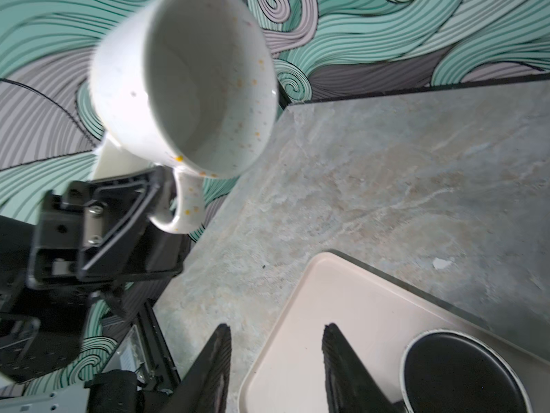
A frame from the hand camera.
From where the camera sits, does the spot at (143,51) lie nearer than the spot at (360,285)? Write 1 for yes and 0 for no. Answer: 1
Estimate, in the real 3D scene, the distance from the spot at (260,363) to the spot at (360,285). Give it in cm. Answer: about 20.0cm
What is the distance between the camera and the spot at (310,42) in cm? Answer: about 57.9cm
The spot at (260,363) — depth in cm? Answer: about 37.9cm
